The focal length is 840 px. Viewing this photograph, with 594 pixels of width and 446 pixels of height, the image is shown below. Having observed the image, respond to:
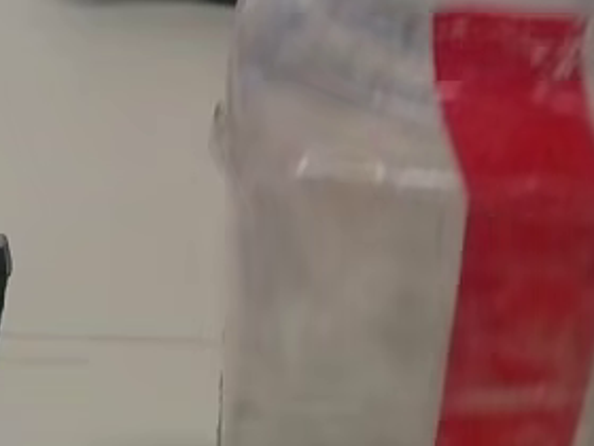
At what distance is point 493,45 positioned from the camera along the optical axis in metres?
0.070

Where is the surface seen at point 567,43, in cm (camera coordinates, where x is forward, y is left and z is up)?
(6.9, -2.2, 1.5)

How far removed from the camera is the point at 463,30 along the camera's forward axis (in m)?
0.070

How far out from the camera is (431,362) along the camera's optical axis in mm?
68

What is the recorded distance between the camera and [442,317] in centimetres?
6.6

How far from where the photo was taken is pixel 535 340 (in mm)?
67

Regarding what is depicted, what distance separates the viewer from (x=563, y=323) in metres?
0.067

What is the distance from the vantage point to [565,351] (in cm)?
6.8

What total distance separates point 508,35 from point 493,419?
0.102 feet

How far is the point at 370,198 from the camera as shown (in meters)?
0.066

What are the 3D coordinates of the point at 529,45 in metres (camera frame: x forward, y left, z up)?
(0.069, -0.019, 0.015)

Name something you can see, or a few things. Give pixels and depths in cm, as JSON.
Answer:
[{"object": "bottle", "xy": [480, 309], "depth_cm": 6.5}]
